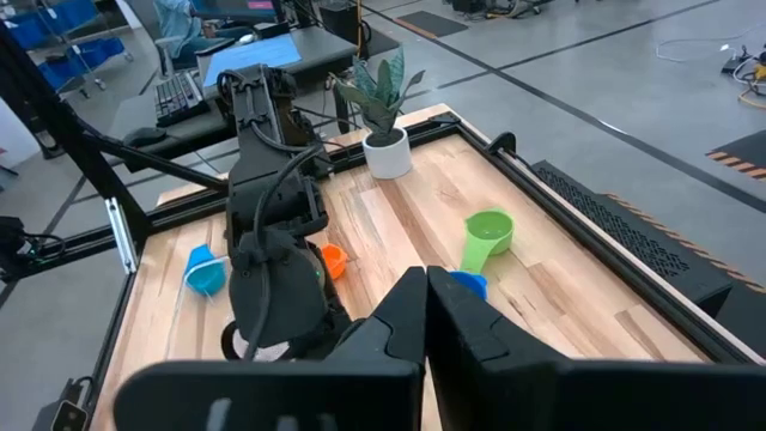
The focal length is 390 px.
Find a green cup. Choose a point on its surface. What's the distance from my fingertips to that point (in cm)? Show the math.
Where the fingertips would meet: at (425, 285), depth ≈ 10.9 cm
Green cup: at (491, 223), depth ≈ 61.9 cm
Ahead = object depth - fingertip depth = 61.9 - 10.9 = 51.0 cm
Right of the fingertips ≈ 15.4 cm
Down from the fingertips ≈ -1.1 cm
Distance = √(ahead² + right² + down²) = √(51.0² + 15.4² + (-1.1)²) = 53.3 cm
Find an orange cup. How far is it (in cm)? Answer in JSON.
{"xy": [333, 253], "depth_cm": 64.2}
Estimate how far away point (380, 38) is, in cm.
523.0
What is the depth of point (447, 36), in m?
5.033
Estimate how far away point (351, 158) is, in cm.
90.9
